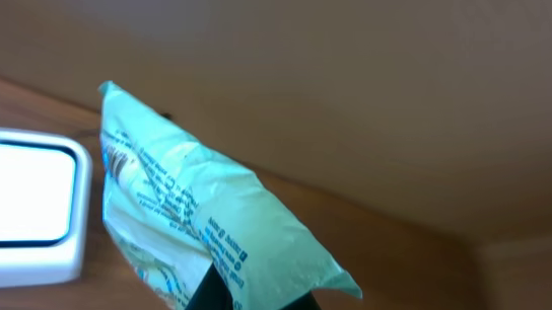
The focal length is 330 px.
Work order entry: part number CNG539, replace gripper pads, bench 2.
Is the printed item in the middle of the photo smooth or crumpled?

It is crumpled.

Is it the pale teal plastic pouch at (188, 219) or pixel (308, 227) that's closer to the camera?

pale teal plastic pouch at (188, 219)

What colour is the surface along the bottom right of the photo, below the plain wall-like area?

It is brown.

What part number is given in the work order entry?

The part number is CNG539.

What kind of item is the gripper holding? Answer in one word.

Packet

